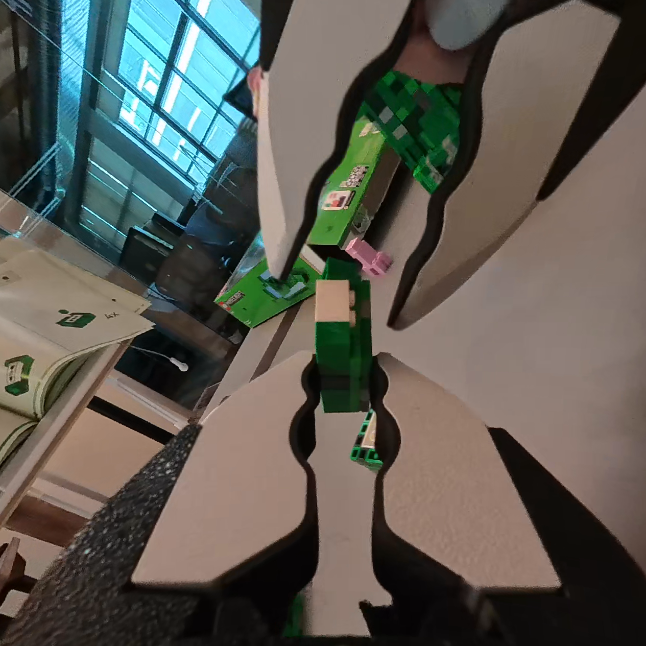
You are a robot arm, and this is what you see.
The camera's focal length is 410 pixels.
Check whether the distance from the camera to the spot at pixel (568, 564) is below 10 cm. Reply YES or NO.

YES.

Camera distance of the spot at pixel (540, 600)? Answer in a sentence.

Seen from the camera, the spot at pixel (540, 600) lies at a depth of 5.4 cm.

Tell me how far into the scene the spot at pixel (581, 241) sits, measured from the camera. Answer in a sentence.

Relative to the camera, the spot at pixel (581, 241) sits at a depth of 22.2 cm.

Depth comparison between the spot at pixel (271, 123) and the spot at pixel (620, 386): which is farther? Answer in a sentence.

Looking at the spot at pixel (271, 123) and the spot at pixel (620, 386), the one further back is the spot at pixel (620, 386).

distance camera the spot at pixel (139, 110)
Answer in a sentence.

The spot at pixel (139, 110) appears at a camera distance of 538.7 cm.

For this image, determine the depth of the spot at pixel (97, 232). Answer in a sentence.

The estimated depth of the spot at pixel (97, 232) from the camera is 536.9 cm.

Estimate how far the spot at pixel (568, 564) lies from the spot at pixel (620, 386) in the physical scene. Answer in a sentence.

In the real scene, the spot at pixel (620, 386) and the spot at pixel (568, 564) are separated by 12.1 cm, point to point.

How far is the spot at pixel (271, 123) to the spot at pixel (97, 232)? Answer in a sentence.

The distance from the spot at pixel (271, 123) to the spot at pixel (97, 232) is 598.4 cm.

